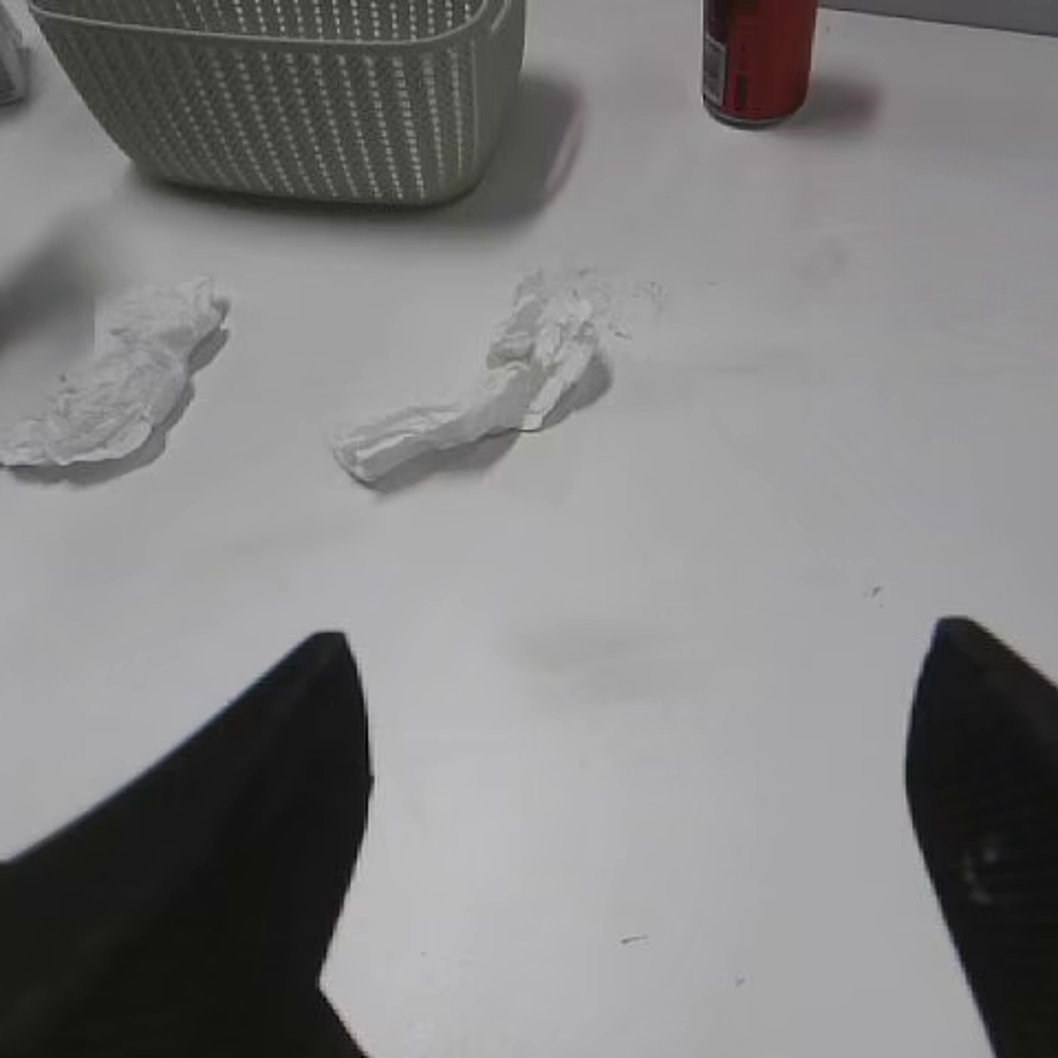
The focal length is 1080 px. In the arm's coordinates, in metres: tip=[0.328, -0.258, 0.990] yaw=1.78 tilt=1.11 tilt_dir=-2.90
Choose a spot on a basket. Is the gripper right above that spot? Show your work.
Basket: pixel (278, 113)
Going straight down, the gripper lands: below the image
Gap right in the image ≈ -0.161 m
Gap up in the image ≈ 0.372 m
Image right, in the arm's axes = (cos(yaw), sin(yaw)) = (cos(1.78), sin(1.78)) = (-0.208, 0.978)
Image up, in the arm's axes = (-sin(yaw), cos(yaw)) = (-0.978, -0.208)
Move = gap right * image right + gap up * image up = -0.161 * (-0.208, 0.978) + 0.372 * (-0.978, -0.208) = (-0.330, -0.235) m
Target = tip + move = (0.328, -0.258) + (-0.330, -0.235) = (-0.002, -0.493) m
Length of the move = sqrt((-0.330)^2 + (-0.235)^2) = 0.405 m
Lined up (within 0.02 m)? 0.405 >= 0.02, so no
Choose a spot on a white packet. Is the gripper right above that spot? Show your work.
White packet: pixel (131, 389)
Going straight down, the gripper lands: below the image
Gap right in the image ≈ -0.204 m
Gap up in the image ≈ 0.242 m
Image right, in the arm's axes = (cos(yaw), sin(yaw)) = (cos(1.78), sin(1.78)) = (-0.208, 0.978)
Image up, in the arm's axes = (-sin(yaw), cos(yaw)) = (-0.978, -0.208)
Move = gap right * image right + gap up * image up = -0.204 * (-0.208, 0.978) + 0.242 * (-0.978, -0.208) = (-0.194, -0.250) m
Target = tip + move = (0.328, -0.258) + (-0.194, -0.250) = (0.134, -0.508) m
Length of the move = sqrt((-0.194)^2 + (-0.250)^2) = 0.316 m
Lined up (within 0.02 m)? 0.316 >= 0.02, so no
